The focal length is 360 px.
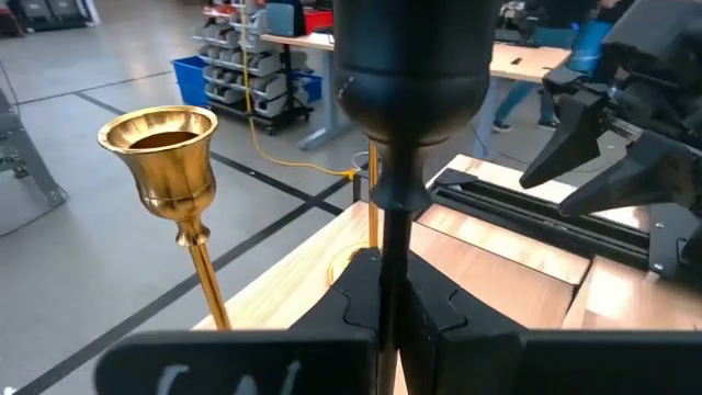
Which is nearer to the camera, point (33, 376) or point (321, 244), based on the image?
point (321, 244)

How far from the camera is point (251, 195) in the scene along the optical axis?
215.7 cm

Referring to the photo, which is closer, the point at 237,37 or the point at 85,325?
the point at 85,325

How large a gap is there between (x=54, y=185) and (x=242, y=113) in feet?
4.463

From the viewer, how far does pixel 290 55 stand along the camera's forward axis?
270.2 cm

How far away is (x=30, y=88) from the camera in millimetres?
3738

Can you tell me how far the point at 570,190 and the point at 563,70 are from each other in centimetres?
39.3

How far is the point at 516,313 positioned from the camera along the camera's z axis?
0.240 metres

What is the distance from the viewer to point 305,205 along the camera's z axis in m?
2.083

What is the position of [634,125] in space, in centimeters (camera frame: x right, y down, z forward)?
(20.6, -5.5, 25.8)

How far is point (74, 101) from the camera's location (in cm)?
347.2

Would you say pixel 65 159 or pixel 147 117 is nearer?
pixel 147 117

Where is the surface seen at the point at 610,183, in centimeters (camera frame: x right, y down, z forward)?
(17.4, -1.1, 23.9)

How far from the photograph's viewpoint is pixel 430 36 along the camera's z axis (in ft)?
0.205

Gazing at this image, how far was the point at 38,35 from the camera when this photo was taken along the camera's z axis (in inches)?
218.97

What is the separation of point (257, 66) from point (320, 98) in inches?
33.59

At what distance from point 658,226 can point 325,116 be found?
286.2 centimetres

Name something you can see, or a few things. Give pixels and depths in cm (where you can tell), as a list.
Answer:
- gold cup (165,143)
- black candle stick holder (408,99): 6.7 cm
